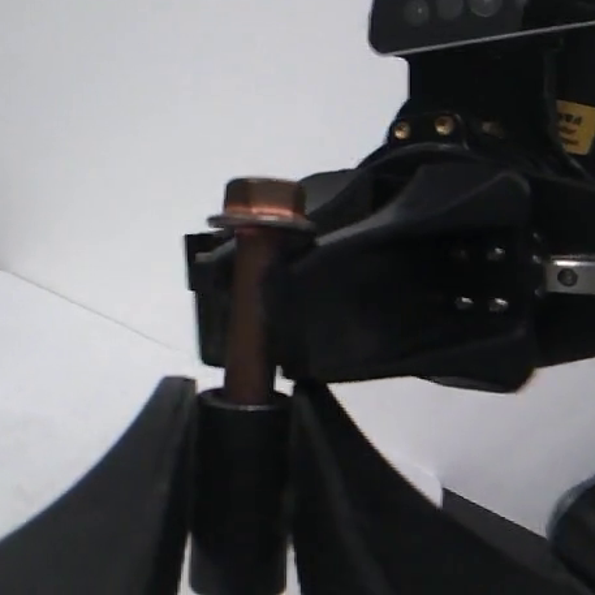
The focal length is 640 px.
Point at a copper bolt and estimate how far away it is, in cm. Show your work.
Pixel: (248, 307)
Edges: (254, 177), (271, 393)
Size in pixels = sqrt((271 - 254)**2 + (393 - 177)**2) = 217 px
True size ~ 3.8 cm
Distance = focal length * true size / size in pixels = 640 * 3.8 / 217 = 11.2 cm
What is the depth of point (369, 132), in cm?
64.2
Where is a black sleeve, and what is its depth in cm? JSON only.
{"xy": [237, 491], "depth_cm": 10.5}
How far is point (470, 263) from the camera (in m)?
0.149
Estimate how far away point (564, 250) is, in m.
0.151
